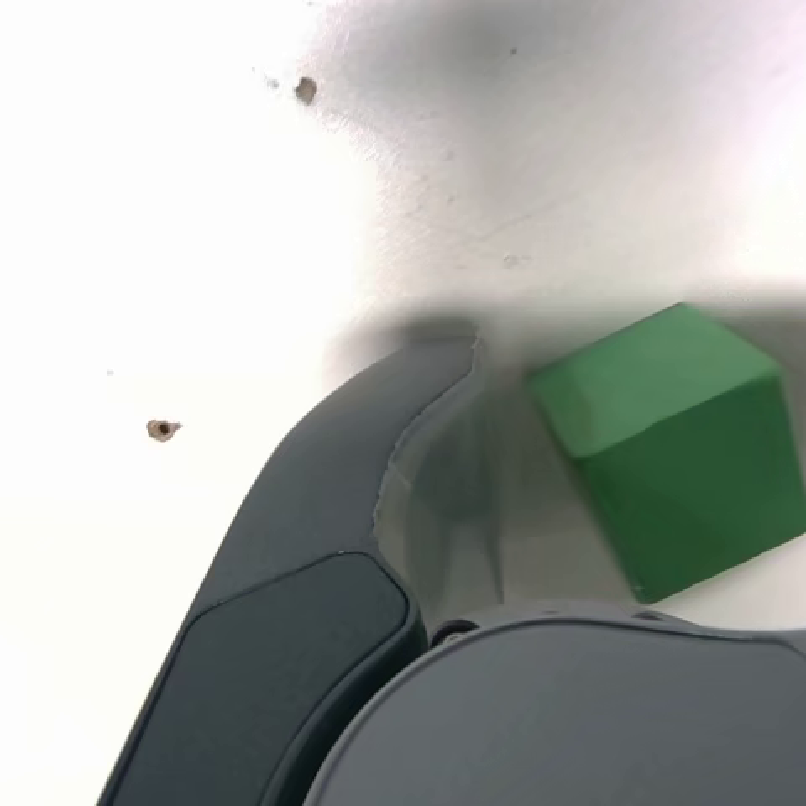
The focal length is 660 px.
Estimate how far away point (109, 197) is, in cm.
11.7
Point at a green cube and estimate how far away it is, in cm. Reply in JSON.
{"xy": [679, 445], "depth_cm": 11.5}
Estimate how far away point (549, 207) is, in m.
0.130
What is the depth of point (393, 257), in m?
0.130
